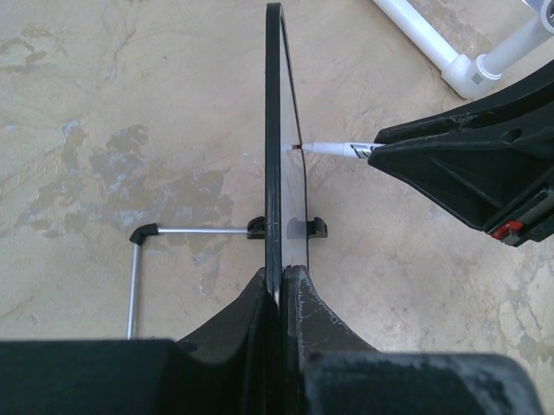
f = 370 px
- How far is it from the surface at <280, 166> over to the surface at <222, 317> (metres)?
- 0.063 metres
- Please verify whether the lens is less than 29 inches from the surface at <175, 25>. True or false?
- true
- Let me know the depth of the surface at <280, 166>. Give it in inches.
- 5.4 inches
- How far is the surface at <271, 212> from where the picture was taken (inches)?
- 5.1 inches
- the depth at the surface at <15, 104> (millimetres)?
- 348 millimetres
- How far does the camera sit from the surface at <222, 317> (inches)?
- 3.7 inches
